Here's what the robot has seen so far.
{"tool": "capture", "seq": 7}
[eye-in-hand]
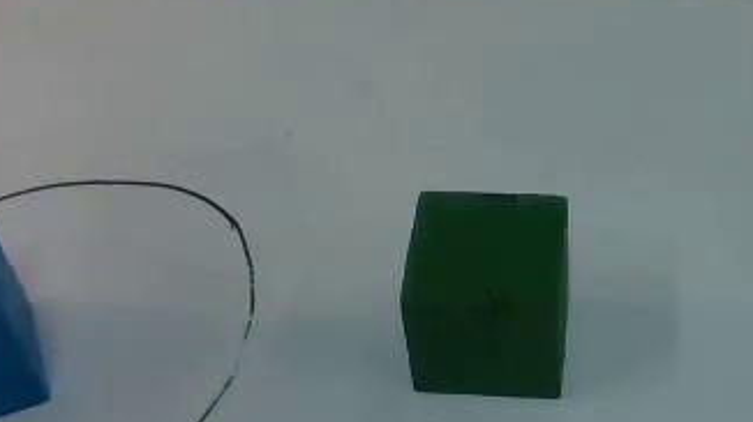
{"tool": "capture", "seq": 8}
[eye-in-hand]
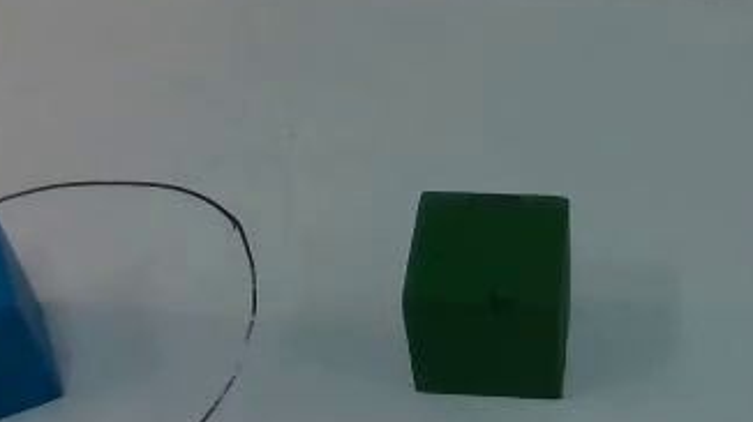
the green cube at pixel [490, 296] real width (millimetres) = 51
